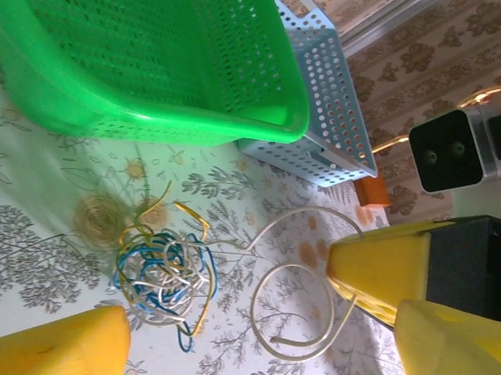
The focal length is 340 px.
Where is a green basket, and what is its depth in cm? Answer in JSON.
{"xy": [165, 62], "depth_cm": 34.1}
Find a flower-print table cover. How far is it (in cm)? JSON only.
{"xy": [45, 187], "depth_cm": 21.9}
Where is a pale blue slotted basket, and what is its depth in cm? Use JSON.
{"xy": [333, 155], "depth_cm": 39.1}
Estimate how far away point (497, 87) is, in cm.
52.5
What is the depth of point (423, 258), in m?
0.13
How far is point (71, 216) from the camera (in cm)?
22.6
